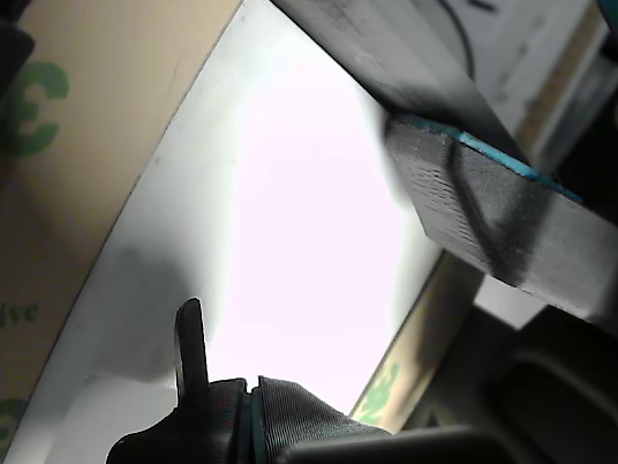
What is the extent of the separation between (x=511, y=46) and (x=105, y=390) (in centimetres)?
162.5

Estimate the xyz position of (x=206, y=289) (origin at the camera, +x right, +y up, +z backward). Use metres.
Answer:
(-0.017, -0.010, -0.133)

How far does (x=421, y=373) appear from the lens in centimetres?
21.2

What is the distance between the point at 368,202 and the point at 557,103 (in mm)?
1555

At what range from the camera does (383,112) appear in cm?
15.0

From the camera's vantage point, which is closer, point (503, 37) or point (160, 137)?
point (160, 137)

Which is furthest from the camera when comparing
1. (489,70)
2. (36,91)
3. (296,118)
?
(489,70)

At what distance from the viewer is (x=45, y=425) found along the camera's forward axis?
116 mm

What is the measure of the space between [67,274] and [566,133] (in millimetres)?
2044

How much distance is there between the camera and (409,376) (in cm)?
20.7

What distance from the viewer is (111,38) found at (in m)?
0.096

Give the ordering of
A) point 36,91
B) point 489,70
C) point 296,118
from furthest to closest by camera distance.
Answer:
point 489,70, point 296,118, point 36,91

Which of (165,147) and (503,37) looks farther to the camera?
(503,37)

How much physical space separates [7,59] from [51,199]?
0.107ft

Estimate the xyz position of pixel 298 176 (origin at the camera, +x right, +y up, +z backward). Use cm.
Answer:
(-0.2, 1.0, -13.9)

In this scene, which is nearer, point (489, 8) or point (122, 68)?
point (122, 68)

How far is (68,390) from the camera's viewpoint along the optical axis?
11.7cm

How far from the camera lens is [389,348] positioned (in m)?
0.194

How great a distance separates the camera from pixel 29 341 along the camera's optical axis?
106mm

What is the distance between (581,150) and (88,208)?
81.86 inches

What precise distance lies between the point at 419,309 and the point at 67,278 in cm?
10.7

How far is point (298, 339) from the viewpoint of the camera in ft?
0.529

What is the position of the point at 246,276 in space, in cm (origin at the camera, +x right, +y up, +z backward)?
(-1.1, -0.8, -14.0)
